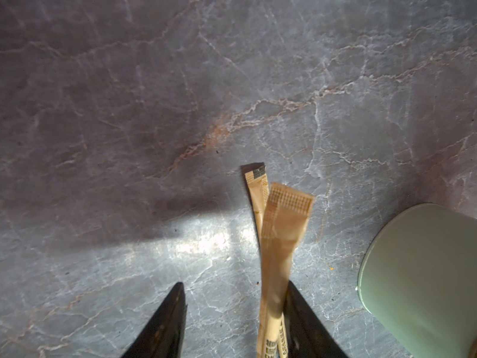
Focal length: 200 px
Exercise: find the lateral displacement from the fingertips to the mint-green cup.
A: left: 12.2 cm
B: right: 12.2 cm
B
How much does the wrist need to advance for the fingertips to be even with the mint-green cup?
A: 1.6 cm
B: 3.2 cm
A
